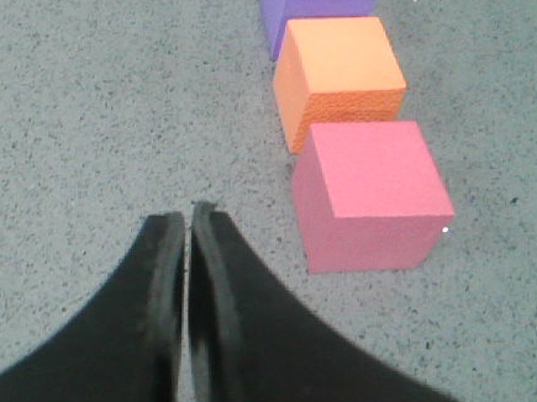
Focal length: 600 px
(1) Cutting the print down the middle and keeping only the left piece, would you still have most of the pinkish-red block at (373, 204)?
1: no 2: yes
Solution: 1
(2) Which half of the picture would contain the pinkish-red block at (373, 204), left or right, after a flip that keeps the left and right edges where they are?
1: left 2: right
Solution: 2
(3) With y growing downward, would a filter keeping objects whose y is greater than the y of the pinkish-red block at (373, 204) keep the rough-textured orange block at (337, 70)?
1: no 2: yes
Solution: 1
